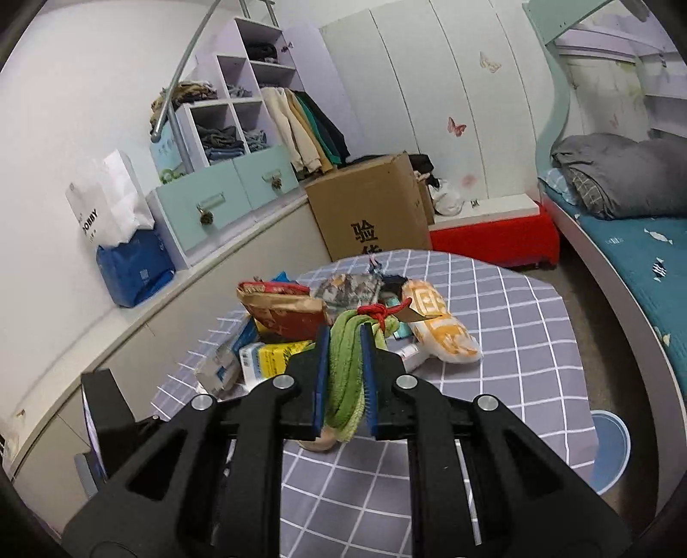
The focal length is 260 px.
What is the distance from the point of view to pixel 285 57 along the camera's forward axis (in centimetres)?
138.8

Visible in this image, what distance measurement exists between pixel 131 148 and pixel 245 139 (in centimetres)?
57.7

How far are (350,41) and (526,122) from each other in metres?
1.239

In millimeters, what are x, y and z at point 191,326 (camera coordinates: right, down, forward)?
(-436, 178, 646)

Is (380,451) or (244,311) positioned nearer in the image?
(380,451)

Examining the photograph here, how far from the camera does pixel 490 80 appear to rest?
1128 mm

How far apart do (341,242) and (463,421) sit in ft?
3.925

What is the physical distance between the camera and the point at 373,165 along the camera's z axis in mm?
1010

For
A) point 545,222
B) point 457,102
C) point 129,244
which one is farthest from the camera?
point 457,102

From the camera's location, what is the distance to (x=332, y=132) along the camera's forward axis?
140.4cm

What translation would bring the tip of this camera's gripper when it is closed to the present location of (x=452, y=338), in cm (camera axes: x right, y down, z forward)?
(9.3, 2.9, 8.3)

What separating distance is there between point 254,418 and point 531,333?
0.274 metres

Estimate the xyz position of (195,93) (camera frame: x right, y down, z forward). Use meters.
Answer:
(-0.620, -0.707, 0.793)

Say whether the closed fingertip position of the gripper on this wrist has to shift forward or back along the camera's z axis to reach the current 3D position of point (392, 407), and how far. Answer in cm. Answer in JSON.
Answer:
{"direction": "back", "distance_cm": 5.9}

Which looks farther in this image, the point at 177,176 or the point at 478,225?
the point at 478,225

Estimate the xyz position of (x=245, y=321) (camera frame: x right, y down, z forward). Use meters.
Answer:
(-0.128, 0.074, 0.318)

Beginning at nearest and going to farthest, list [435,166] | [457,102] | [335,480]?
[335,480] < [457,102] < [435,166]

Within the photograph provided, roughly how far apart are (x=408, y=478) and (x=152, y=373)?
661 mm

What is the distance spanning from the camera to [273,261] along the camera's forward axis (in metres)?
0.984

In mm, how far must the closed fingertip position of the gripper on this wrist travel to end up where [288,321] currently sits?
199

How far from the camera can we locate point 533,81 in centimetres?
100.2

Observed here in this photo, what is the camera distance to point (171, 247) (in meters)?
0.753

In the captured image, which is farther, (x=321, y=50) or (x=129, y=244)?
(x=321, y=50)

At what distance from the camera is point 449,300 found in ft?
1.072

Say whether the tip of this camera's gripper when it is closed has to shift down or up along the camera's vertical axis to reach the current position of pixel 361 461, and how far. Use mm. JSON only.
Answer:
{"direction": "down", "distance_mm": 127}

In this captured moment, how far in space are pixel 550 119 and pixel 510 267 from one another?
1.006 m

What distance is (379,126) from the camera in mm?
1543
